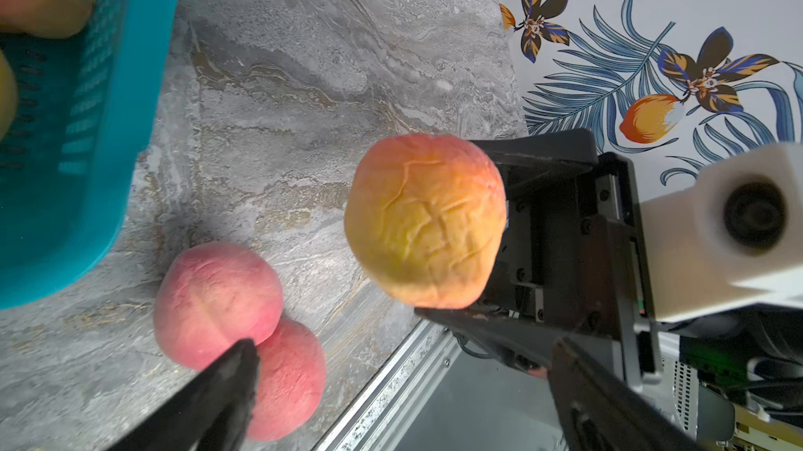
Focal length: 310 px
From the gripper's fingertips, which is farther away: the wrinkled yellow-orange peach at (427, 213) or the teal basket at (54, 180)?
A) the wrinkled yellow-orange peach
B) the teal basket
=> B)
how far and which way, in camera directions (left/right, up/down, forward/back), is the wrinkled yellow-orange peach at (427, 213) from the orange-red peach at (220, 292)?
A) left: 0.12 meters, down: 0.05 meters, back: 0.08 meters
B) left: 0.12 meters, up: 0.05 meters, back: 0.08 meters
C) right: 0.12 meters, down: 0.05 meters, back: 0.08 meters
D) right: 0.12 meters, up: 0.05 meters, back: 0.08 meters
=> D)
